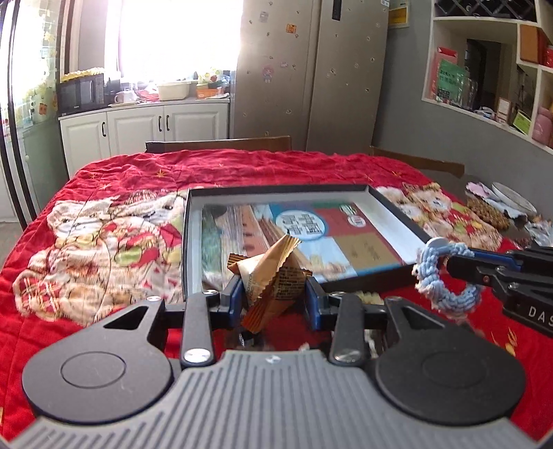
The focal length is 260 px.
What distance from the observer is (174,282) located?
0.267m

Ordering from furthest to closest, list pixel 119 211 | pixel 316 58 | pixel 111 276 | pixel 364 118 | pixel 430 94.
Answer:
pixel 364 118, pixel 316 58, pixel 430 94, pixel 119 211, pixel 111 276

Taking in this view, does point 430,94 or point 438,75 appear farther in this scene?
point 430,94

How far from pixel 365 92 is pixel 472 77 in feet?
2.320

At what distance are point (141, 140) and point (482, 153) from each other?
6.739ft

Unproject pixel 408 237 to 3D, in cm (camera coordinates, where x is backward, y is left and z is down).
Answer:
(-35.4, -20.5, 2.8)

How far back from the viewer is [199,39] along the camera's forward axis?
5.535 feet

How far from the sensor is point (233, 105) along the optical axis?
1.372 metres

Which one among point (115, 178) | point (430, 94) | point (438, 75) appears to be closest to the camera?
point (115, 178)

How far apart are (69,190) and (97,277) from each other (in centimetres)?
29.0

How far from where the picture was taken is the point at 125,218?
364mm

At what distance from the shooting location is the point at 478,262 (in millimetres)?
143

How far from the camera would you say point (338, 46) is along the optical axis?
4.024 feet

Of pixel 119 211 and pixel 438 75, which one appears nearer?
pixel 119 211

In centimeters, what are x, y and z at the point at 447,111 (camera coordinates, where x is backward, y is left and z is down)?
(-100.2, -88.2, -54.9)

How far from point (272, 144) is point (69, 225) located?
61.2cm

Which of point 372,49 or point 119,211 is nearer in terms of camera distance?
point 119,211

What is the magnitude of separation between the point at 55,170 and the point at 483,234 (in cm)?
255.6

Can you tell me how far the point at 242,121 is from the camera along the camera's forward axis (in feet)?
4.544

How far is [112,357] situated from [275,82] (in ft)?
4.856

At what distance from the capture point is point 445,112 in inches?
40.06

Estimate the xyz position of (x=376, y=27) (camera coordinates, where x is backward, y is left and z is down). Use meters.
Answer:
(-1.177, -0.641, -1.196)

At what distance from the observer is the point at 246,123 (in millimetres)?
1398
